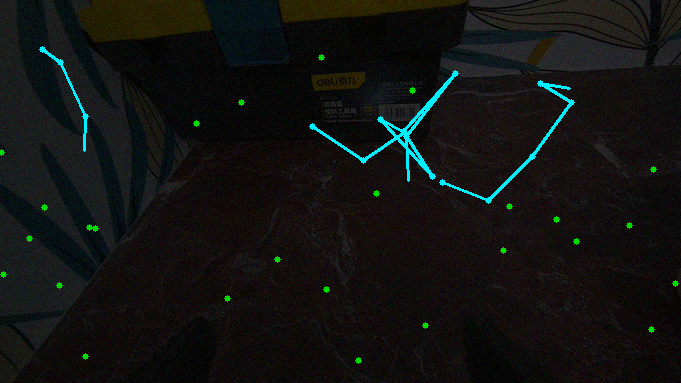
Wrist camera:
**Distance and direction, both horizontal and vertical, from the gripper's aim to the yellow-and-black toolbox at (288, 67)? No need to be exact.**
48 millimeters to the left and 62 millimeters up.

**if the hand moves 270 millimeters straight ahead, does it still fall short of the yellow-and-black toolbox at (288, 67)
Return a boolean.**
false

